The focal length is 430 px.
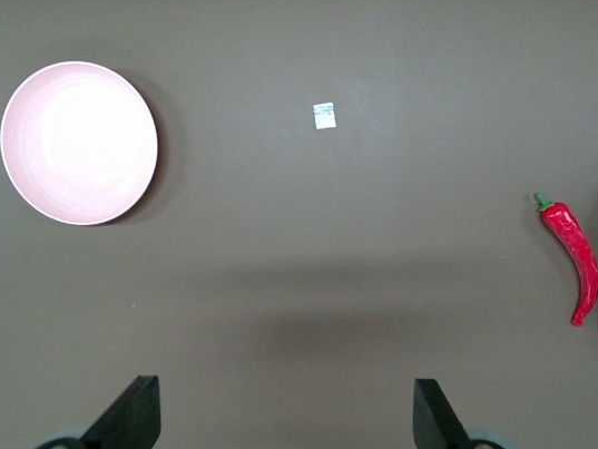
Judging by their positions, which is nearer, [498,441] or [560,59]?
[560,59]

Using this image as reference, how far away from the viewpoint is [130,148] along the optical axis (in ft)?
1.798

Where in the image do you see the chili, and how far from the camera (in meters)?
[588, 269], 0.506 meters

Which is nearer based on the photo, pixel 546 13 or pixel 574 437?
pixel 546 13

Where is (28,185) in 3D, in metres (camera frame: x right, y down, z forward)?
(-0.340, -0.049, 0.551)

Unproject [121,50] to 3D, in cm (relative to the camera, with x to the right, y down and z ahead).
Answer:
(-22.0, -21.6, 54.0)

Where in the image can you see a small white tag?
(325, 115)

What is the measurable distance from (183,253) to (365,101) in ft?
0.985

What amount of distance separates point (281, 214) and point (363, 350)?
0.207 meters

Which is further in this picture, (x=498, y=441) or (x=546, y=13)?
(x=498, y=441)

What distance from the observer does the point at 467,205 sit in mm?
527

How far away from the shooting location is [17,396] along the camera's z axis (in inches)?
24.07

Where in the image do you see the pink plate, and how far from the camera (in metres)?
(79,142), 0.552 metres

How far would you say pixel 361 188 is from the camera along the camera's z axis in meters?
0.536

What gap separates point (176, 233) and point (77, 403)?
0.927 ft

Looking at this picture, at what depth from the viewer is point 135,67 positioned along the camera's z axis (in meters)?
0.541

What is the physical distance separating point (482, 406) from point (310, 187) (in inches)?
14.34

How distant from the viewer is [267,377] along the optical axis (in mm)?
576

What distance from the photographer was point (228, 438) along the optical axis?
591 mm

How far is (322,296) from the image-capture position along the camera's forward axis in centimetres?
55.6
